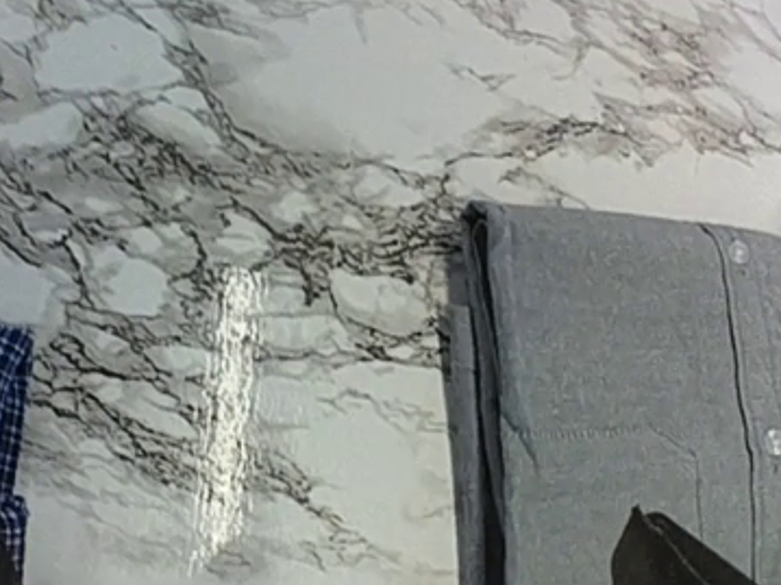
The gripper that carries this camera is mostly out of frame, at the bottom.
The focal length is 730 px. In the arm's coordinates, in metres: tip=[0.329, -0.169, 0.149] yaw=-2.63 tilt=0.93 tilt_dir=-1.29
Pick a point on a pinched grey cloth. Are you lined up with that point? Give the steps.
Pinched grey cloth: pixel (677, 370)
Going straight down, the gripper lands at: (189, 550)
Offset right in the picture ≈ 0.184 m
Offset up in the picture ≈ 0.058 m
Picture right, in the arm's axes = (cos(yaw), sin(yaw)) = (cos(-2.63), sin(-2.63)) = (-0.872, -0.490)
Picture up, in the arm's axes = (-sin(yaw), cos(yaw)) = (0.490, -0.872)
Move = offset right × picture right + offset up × picture up = 0.184 × (-0.872, -0.490) + 0.058 × (0.490, -0.872) = (-0.132, -0.141) m
New position = tip + move = (0.329, -0.169) + (-0.132, -0.141) = (0.197, -0.310) m
Distance to move = √((-0.132)² + (-0.141)²) = 0.193 m
Lined up (within 0.02 m)? 0.193 ≥ 0.02, so no
